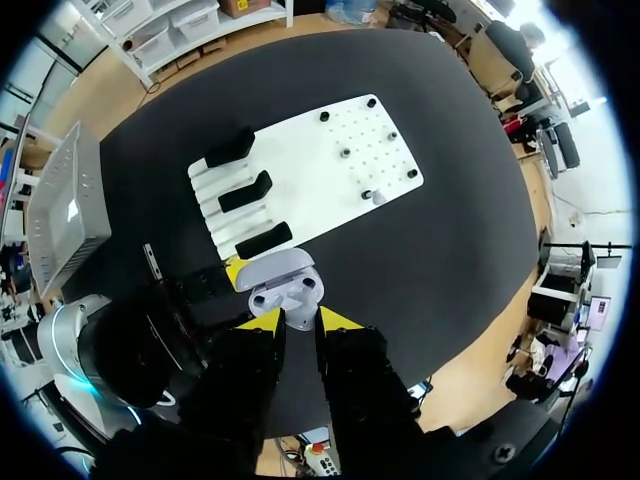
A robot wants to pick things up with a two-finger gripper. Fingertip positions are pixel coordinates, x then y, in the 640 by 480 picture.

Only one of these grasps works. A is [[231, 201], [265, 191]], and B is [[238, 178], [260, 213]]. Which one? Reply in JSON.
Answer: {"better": "B", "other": "too_narrow"}

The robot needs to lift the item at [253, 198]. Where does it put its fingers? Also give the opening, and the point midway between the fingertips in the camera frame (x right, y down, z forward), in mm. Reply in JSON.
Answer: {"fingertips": [[241, 180], [255, 211]], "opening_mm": 43, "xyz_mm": [-70, -44, 242]}

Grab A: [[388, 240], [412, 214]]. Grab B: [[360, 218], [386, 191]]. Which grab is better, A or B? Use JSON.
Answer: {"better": "B", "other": "misses"}

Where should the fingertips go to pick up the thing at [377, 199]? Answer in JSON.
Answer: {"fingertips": [[358, 220], [383, 185]]}

